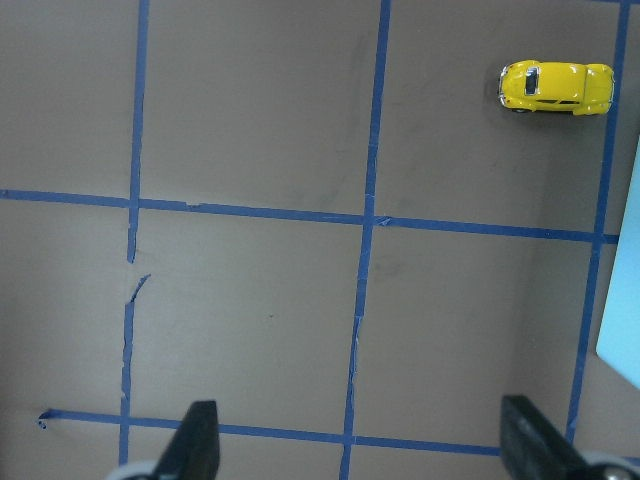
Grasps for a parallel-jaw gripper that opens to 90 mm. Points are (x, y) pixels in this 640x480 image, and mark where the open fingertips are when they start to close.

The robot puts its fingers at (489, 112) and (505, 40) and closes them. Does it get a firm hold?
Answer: No

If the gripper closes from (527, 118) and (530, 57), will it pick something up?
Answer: Yes

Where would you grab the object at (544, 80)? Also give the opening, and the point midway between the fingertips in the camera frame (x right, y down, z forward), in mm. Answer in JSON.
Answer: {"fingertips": [[549, 122], [555, 57]], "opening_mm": 63, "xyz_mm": [226, -146, 460]}

